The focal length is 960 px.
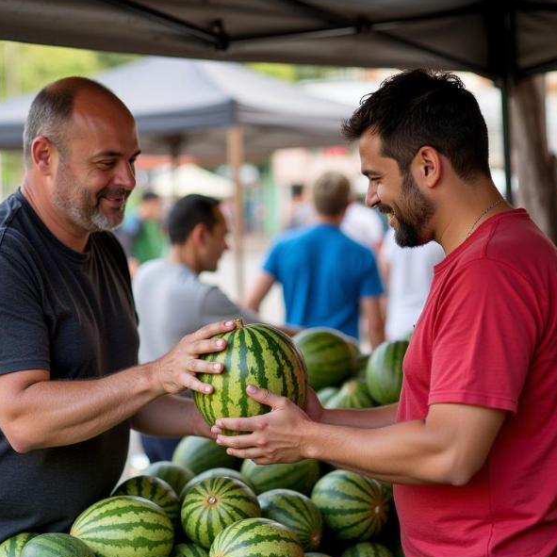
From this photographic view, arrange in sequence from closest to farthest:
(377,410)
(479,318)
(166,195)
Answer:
(479,318)
(377,410)
(166,195)

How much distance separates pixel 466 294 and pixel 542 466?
519 millimetres

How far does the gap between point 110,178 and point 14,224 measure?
0.37 metres

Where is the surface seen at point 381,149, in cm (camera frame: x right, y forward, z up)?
(28, 264, 35)

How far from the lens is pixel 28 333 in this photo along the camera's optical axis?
9.45 ft

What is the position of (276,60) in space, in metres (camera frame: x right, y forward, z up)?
(-0.01, 5.29, 1.19)

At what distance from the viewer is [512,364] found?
7.56 ft

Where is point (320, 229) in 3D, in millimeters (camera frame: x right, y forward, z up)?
(333, 7557, 384)

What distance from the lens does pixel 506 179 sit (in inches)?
253

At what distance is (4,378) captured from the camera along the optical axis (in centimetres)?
282

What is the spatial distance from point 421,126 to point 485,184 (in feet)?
0.78

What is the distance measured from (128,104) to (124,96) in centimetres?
44

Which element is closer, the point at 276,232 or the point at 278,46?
the point at 278,46

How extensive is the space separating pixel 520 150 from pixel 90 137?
4500 millimetres

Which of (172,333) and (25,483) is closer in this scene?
(25,483)

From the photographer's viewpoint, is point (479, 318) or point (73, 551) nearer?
point (479, 318)

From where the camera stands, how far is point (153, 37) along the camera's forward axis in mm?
4547

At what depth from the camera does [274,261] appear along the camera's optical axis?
768cm

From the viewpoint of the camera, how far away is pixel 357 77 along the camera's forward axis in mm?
43718

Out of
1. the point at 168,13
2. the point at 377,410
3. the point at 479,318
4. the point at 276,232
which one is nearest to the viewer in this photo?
the point at 479,318

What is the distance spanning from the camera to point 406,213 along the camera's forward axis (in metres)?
2.63

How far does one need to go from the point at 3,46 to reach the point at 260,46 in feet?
105

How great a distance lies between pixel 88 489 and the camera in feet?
10.3
